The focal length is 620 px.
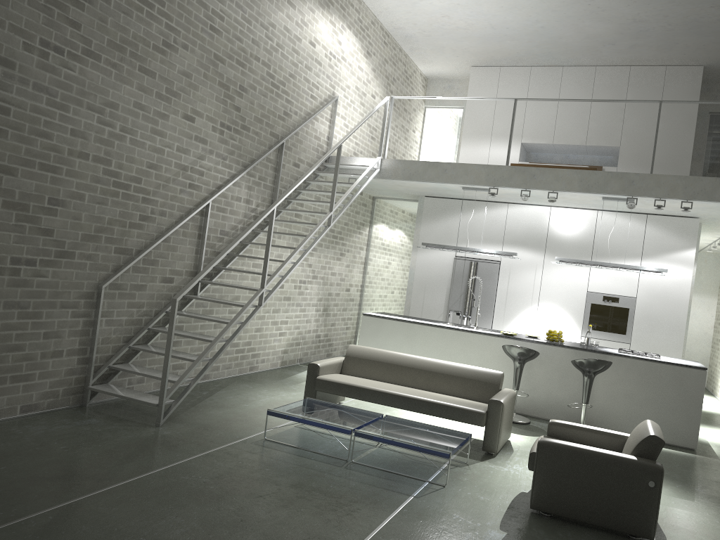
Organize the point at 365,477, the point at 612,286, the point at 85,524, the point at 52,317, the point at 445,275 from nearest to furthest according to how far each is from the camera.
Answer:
the point at 85,524 < the point at 365,477 < the point at 52,317 < the point at 612,286 < the point at 445,275

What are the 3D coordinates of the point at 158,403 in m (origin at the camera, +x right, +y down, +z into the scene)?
(-1.76, 1.16, 5.44)

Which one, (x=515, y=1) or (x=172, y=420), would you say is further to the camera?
(x=515, y=1)

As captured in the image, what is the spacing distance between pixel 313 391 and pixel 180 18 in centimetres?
409

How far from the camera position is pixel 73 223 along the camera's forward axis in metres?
5.44

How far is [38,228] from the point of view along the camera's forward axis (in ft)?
16.8

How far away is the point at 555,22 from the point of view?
10158 millimetres

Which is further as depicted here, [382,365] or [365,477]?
[382,365]

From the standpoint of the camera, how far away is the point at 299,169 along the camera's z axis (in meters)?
9.03

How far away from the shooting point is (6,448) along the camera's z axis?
4419mm

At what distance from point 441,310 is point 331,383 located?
172 inches

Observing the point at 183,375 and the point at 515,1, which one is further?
the point at 515,1

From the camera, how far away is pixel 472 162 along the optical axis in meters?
12.6

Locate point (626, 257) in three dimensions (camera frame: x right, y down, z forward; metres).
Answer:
(4.04, -0.19, 9.44)

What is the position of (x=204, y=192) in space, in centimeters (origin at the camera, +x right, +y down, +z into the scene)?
(-176, -88, 706)

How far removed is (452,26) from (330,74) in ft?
8.94

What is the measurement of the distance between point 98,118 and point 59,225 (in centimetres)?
102

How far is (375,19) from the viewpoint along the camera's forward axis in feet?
35.6

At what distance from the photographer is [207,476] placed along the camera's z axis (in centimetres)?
439

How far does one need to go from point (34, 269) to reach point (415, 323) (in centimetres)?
500

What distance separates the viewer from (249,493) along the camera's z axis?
165 inches

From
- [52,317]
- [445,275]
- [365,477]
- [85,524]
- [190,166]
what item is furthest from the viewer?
[445,275]

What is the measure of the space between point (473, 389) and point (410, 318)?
259 centimetres
